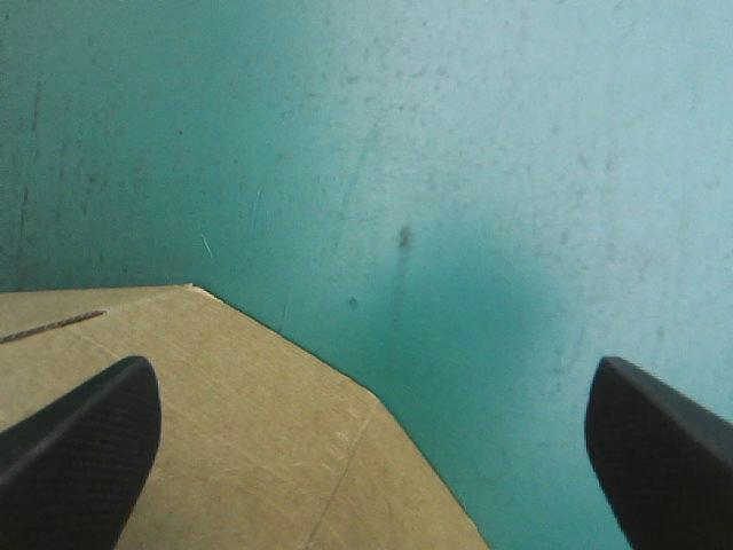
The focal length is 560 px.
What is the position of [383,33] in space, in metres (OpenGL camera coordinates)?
(0.008, 0.096, -0.254)

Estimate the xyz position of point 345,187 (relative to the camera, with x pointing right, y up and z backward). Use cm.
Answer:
(-0.9, 2.8, -25.8)

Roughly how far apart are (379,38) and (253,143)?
0.075 m

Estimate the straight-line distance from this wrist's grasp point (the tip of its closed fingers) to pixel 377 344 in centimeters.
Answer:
13.5

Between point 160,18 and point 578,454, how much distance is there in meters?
0.275

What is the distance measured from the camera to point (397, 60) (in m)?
0.253

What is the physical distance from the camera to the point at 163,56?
0.898 ft

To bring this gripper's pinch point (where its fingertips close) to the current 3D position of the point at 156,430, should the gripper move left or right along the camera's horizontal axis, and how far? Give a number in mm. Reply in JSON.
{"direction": "left", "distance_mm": 46}

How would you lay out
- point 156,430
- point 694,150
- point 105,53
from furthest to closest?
point 105,53 → point 694,150 → point 156,430

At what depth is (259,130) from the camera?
0.870 feet

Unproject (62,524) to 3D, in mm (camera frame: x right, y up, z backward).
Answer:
(-46, -42, -87)

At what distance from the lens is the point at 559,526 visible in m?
0.244

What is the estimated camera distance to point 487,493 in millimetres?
249

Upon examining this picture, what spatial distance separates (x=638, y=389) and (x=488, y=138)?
6.34 inches

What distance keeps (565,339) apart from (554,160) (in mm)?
76

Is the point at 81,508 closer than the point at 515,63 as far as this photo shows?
Yes

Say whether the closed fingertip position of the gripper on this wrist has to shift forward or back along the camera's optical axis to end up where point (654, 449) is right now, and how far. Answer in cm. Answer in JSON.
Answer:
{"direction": "back", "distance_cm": 2.5}

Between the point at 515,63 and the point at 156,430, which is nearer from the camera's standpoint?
the point at 156,430

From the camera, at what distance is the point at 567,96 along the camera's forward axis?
240 mm

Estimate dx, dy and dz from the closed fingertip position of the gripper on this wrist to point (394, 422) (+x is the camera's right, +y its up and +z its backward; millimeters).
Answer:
(12, -45, -130)

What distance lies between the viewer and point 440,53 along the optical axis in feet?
0.819

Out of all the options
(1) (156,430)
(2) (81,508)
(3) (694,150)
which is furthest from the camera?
(3) (694,150)

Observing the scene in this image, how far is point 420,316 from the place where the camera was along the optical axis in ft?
0.829

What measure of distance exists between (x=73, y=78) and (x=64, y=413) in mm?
239

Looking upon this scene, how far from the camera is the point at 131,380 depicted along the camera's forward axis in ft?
0.355

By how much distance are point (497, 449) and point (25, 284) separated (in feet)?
0.799
